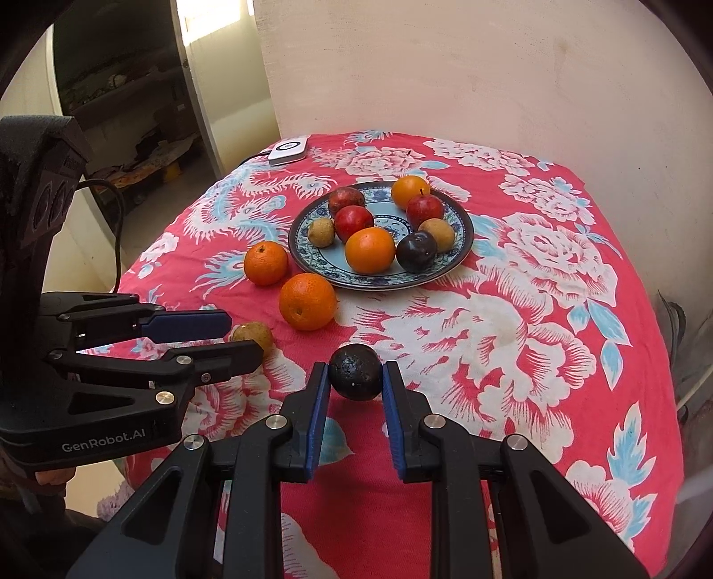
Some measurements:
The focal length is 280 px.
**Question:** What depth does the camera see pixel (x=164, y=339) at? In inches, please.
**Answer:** 5.1 in

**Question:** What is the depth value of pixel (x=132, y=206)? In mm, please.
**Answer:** 1983 mm

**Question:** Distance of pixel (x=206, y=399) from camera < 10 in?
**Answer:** yes

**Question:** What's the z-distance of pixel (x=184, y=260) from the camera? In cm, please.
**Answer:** 24.3 cm

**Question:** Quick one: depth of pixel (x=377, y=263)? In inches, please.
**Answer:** 6.9 in

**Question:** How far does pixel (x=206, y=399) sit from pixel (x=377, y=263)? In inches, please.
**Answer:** 5.5 in

